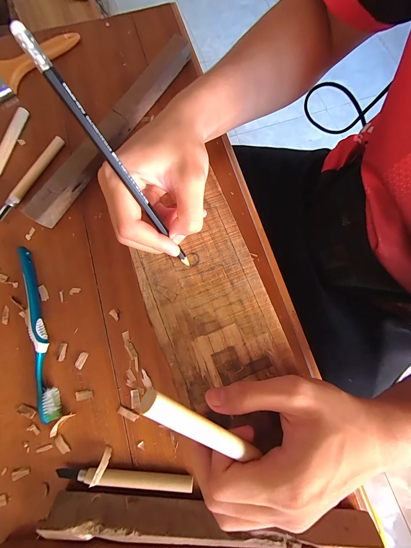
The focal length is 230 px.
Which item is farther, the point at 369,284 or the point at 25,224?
the point at 369,284

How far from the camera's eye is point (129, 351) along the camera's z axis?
24.7 centimetres

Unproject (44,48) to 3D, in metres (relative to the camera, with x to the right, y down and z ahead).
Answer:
(-0.232, -0.324, 0.330)

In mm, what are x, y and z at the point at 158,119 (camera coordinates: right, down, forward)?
(-39, -128, 190)

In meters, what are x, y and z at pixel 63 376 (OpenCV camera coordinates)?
(-0.150, 0.108, 0.241)

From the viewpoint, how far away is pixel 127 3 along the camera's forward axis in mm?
1437

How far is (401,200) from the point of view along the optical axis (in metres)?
0.241

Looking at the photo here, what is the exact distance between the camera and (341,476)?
0.140 metres

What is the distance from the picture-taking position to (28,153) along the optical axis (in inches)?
12.21

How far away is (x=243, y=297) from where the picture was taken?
0.222 meters

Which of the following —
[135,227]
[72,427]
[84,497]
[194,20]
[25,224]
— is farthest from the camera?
[194,20]

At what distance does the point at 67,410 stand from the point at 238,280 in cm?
21.9

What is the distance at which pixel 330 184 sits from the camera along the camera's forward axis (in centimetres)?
37.8

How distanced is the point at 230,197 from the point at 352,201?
0.629 ft

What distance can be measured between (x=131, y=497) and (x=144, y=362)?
11.5 centimetres

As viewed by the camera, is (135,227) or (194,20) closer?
(135,227)

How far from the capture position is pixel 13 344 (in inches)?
9.79

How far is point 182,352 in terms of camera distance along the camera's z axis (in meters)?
0.211

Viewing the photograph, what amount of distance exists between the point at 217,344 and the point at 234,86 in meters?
0.246

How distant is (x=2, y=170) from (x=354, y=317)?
526mm

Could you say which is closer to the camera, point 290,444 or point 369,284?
point 290,444

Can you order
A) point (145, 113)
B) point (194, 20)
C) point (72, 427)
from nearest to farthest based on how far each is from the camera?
point (72, 427) < point (145, 113) < point (194, 20)
